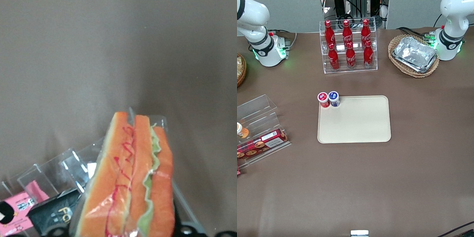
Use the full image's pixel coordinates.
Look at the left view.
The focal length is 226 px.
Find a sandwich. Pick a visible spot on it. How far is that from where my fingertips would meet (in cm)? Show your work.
Where the fingertips would meet: pixel (129, 208), depth ≈ 15.5 cm
Sandwich: pixel (129, 195), depth ≈ 12.0 cm
Ahead = object depth − fingertip depth = 12.0 − 15.5 = -3.5 cm
Right of the fingertips ≈ 0.2 cm
Down from the fingertips ≈ -1.9 cm
Straight-line distance = √(ahead² + right² + down²) = √((-3.5)² + 0.2² + (-1.9)²) = 4.0 cm
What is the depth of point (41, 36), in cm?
31.8
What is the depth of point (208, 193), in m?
0.38
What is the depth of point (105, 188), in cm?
12.2
